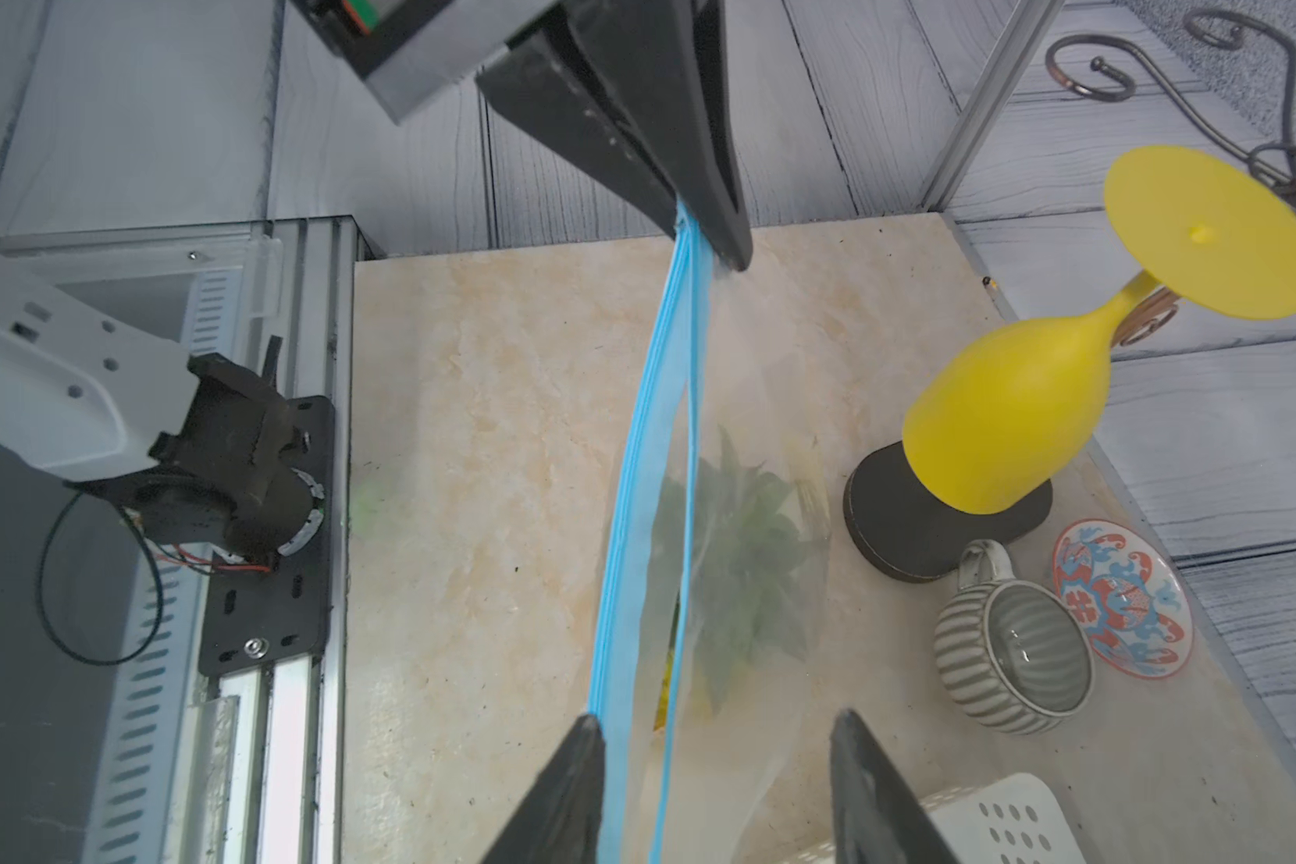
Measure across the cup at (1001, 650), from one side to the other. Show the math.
True span ≈ 10.2 cm
Edge pixels: (955, 700), (1054, 595)
Apparent span = √((1054 − 955)² + (700 − 595)²) = 144 px
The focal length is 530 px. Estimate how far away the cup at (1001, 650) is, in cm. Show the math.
Distance from the camera = focal length × true span ÷ apparent span = 530 × 10.2 ÷ 144 = 37.5 cm
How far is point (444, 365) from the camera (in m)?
0.481
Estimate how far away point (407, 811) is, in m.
0.333
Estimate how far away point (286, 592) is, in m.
0.368
